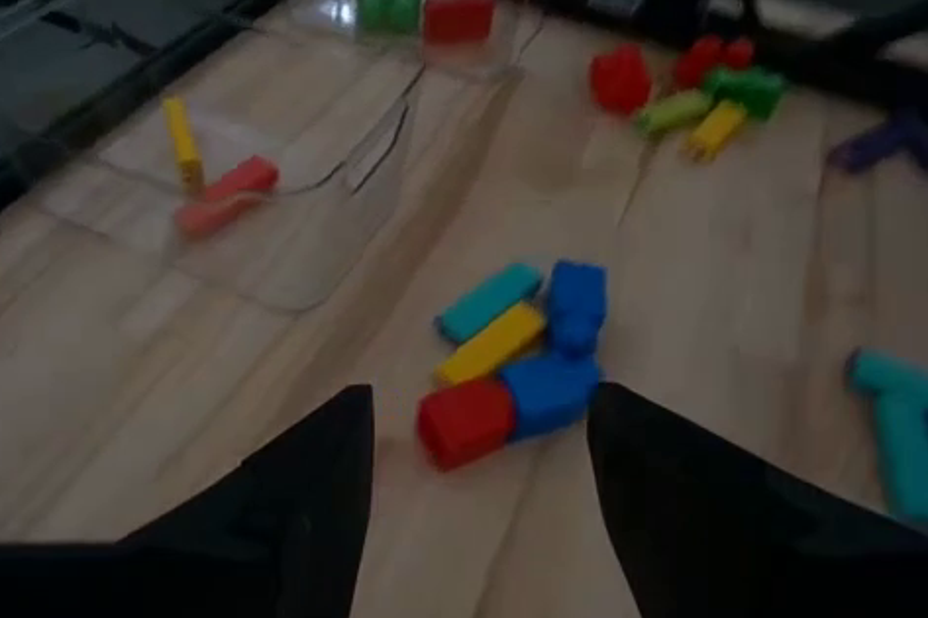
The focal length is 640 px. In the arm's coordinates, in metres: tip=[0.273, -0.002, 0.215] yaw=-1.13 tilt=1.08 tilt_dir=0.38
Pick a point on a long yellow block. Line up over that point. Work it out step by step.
Long yellow block: pixel (515, 330)
Where the gripper would land: below the image
Gap right in the image ≈ 0.062 m
Gap up in the image ≈ 0.185 m
Image right, in the arm's axes = (cos(yaw), sin(yaw)) = (cos(-1.13), sin(-1.13)) = (0.427, -0.904)
Image up, in the arm's axes = (-sin(yaw), cos(yaw)) = (0.904, 0.427)
Move = gap right · image right + gap up · image up = 0.062 · (0.427, -0.904) + 0.185 · (0.904, 0.427) = (0.194, 0.023) m
Goal = tip + move = (0.273, -0.002) + (0.194, 0.023) = (0.467, 0.021) m
Length of the move = √(0.194² + 0.023²) = 0.195 m
Lined up already (within 0.02 m)? 0.195 ≥ 0.02, so no
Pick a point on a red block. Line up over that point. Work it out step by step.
Red block: pixel (467, 411)
Where the gripper would land: below the image
Gap right in the image ≈ 0.030 m
Gap up in the image ≈ 0.120 m
Image right, in the arm's axes = (cos(yaw), sin(yaw)) = (cos(-1.13), sin(-1.13)) = (0.427, -0.904)
Image up, in the arm's axes = (-sin(yaw), cos(yaw)) = (0.904, 0.427)
Move = gap right · image right + gap up · image up = 0.030 · (0.427, -0.904) + 0.120 · (0.904, 0.427) = (0.121, 0.024) m
Goal = tip + move = (0.273, -0.002) + (0.121, 0.024) = (0.394, 0.022) m
Length of the move = √(0.121² + 0.024²) = 0.123 m
Lined up already (within 0.02 m)? 0.123 ≥ 0.02, so no
